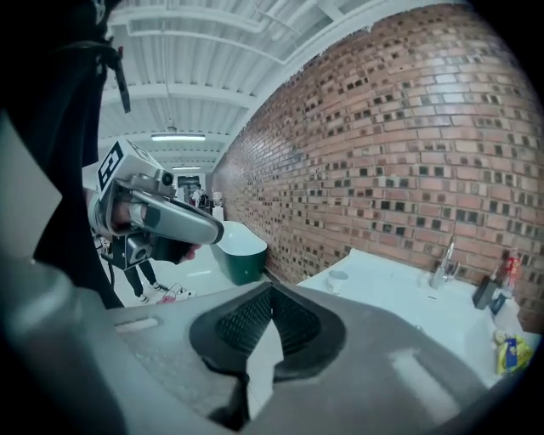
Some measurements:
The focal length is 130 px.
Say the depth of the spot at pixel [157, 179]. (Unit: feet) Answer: roughly 0.5 ft
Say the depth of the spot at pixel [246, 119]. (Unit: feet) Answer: roughly 6.4 ft
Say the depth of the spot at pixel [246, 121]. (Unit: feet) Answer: roughly 6.4 ft
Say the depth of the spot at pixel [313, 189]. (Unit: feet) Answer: roughly 3.3 ft
